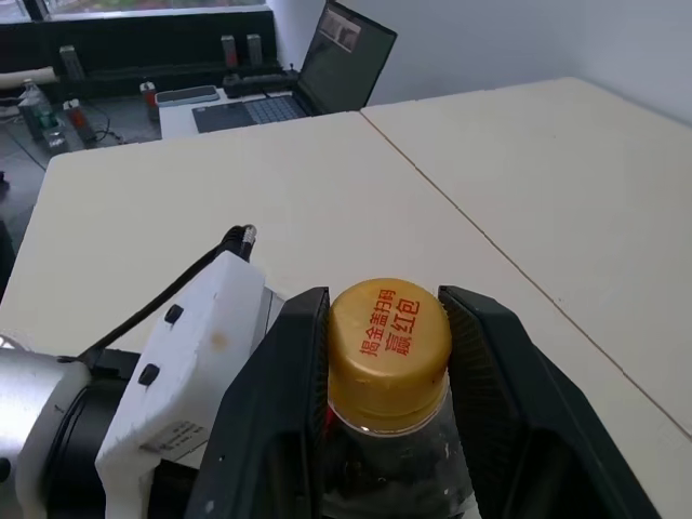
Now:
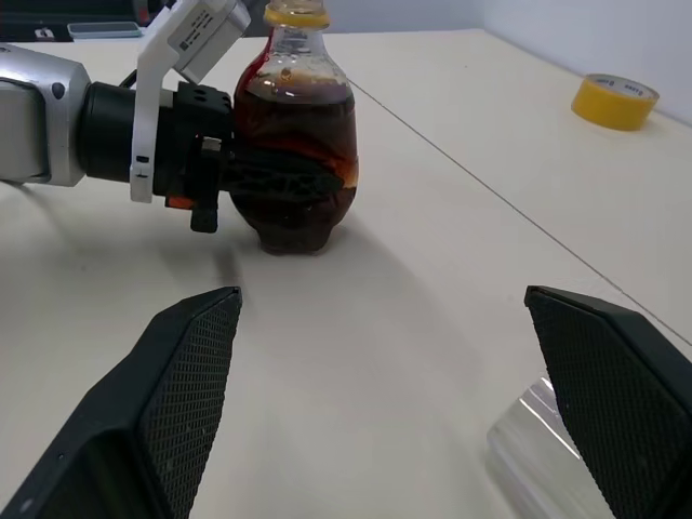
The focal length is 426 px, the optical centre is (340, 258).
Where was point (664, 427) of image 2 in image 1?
on the gripper
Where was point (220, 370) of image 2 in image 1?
on the gripper
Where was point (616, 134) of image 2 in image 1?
out of view
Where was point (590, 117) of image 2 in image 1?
out of view
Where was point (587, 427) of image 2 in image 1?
on the gripper
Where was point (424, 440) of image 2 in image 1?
out of view
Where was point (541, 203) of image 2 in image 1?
[671, 346]
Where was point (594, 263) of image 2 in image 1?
out of view
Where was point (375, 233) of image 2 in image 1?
hidden
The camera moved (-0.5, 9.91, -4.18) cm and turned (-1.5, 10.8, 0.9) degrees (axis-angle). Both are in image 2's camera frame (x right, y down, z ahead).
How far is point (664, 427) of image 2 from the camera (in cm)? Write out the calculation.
Same point in image 1: it moves with the camera, so can't triangulate
Depth by eye ≈ 6.0 cm
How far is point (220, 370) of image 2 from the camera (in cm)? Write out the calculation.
Same point in image 1: it moves with the camera, so can't triangulate
Depth by eye ≈ 8.8 cm
